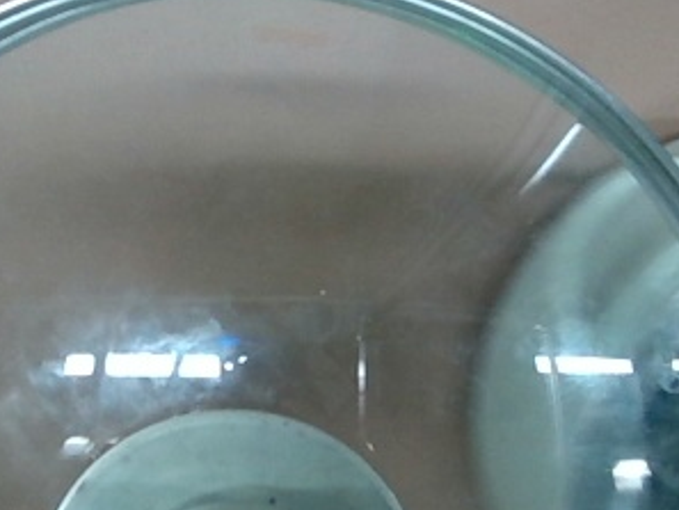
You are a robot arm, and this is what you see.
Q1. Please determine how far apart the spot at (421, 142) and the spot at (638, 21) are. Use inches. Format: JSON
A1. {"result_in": 4.3}

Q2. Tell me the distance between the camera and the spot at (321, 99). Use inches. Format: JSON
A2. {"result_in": 14.0}

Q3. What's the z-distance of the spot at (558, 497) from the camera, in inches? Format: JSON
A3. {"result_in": 12.1}

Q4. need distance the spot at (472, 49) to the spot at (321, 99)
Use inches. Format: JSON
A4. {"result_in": 6.8}

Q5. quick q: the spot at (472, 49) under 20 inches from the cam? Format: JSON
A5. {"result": true}

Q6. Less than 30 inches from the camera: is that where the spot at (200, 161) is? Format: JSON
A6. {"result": true}

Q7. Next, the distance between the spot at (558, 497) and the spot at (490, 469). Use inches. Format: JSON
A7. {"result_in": 2.1}

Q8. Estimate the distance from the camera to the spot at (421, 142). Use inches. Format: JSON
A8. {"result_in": 14.2}

